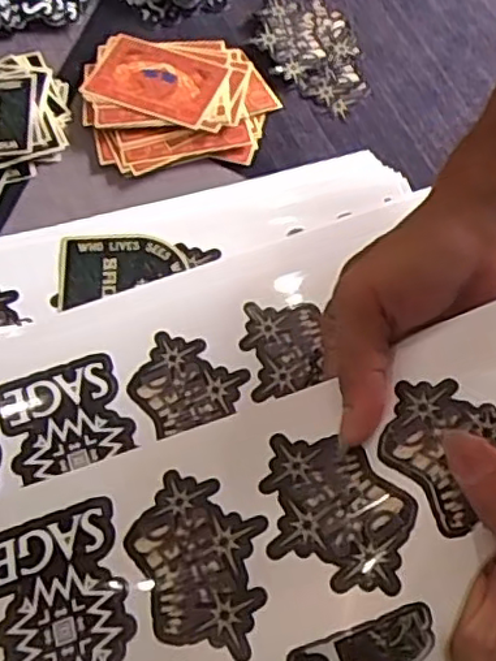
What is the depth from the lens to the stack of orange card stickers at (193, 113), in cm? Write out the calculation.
Edge pixels: (83, 104), (282, 104)
True size parallel to the image plane ~ 12.3 cm
Apparent size = 282 - 83 = 199 px
Focal length ~ 740 px
Distance = focal length * true size / apparent size = 740 * 12.3 / 199 = 45.7 cm
